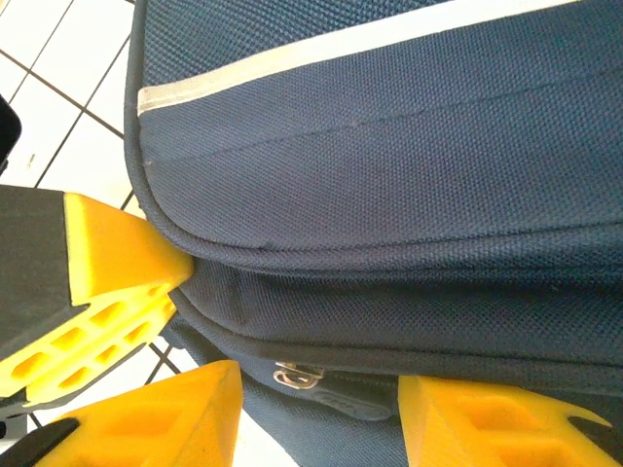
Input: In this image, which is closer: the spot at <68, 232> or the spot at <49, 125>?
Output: The spot at <68, 232>.
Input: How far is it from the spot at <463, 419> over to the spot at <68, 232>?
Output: ~4.1 inches.
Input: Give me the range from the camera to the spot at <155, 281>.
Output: ~4.4 inches.
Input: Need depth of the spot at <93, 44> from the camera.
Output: ~13.2 inches.
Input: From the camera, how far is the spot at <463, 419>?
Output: ~2.5 inches.
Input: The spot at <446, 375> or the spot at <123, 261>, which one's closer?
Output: The spot at <446, 375>.
